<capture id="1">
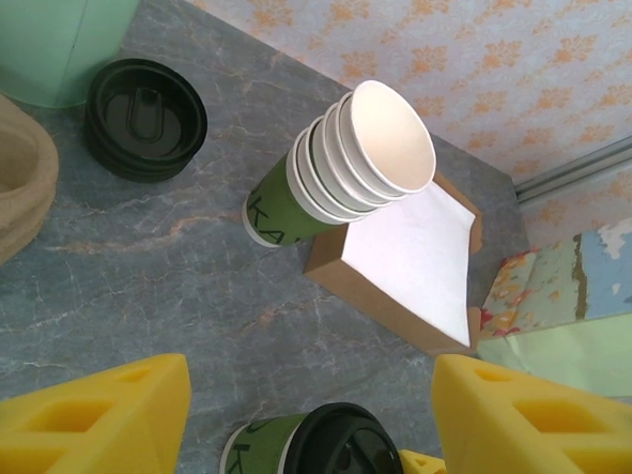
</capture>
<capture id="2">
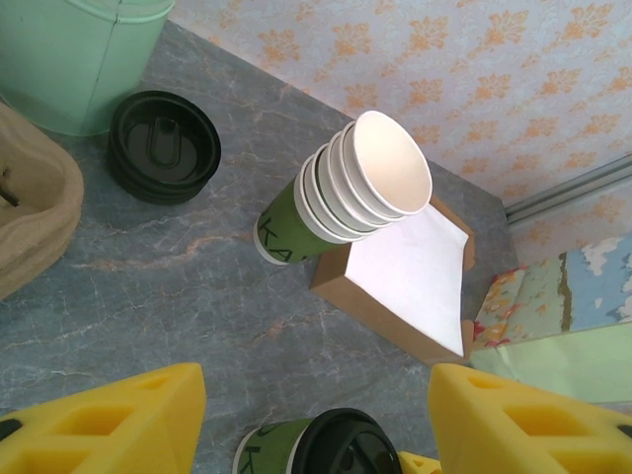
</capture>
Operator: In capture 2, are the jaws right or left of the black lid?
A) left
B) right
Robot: B
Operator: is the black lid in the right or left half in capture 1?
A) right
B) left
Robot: B
